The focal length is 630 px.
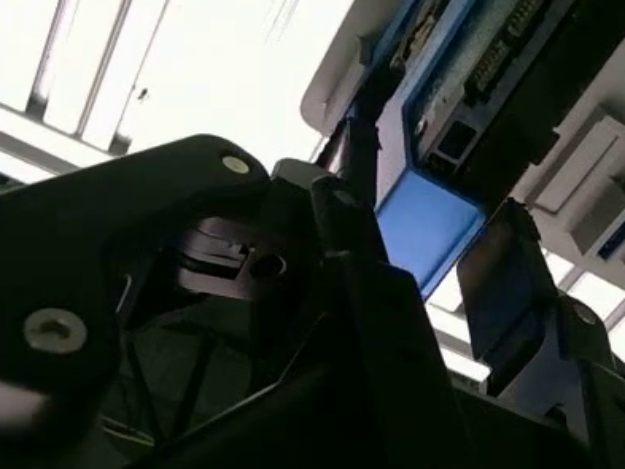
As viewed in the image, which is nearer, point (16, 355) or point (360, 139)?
point (16, 355)

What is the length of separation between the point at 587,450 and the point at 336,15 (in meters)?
0.233

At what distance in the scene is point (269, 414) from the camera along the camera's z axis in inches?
2.95

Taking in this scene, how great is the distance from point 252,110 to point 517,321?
0.206 meters

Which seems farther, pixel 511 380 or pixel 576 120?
pixel 576 120

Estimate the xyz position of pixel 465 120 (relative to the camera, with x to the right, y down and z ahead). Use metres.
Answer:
(0.033, -0.024, 0.132)

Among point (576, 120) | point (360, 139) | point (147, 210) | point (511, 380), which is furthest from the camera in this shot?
point (576, 120)

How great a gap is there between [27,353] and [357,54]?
0.752 ft

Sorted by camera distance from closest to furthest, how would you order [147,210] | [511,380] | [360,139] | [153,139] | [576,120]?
[147,210], [511,380], [360,139], [576,120], [153,139]

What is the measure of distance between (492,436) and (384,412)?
0.071 ft

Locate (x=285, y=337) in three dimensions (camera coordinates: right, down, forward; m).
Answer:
(-0.004, 0.017, 0.105)

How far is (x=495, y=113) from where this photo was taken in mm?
131

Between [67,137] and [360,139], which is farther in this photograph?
[67,137]

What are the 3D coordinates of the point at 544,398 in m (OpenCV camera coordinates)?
(0.038, 0.027, 0.100)

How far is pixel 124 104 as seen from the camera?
1.002 ft

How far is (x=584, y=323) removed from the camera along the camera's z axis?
0.370 ft

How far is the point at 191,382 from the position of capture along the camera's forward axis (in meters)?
1.312

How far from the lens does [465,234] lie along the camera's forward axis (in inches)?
5.48

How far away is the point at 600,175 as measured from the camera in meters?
0.287

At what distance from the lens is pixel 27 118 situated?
1.022ft

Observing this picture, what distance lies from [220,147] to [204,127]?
0.204m

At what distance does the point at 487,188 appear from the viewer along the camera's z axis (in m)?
0.139
